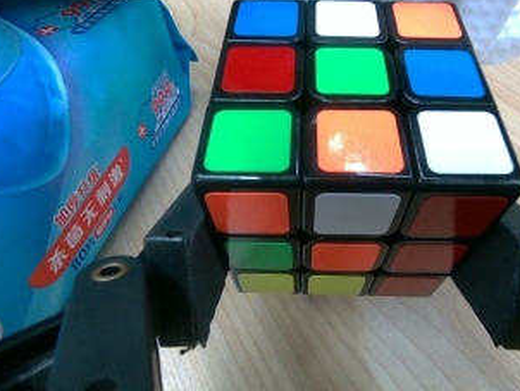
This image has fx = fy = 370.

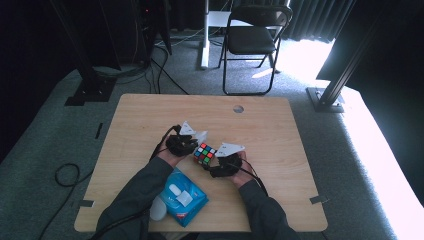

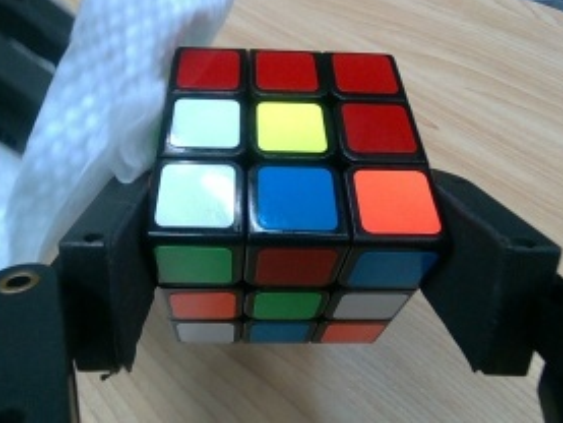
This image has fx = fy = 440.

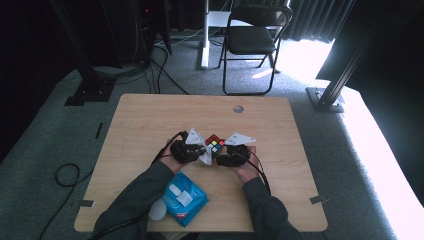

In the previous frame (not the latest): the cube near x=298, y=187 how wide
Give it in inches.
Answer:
1.9 inches
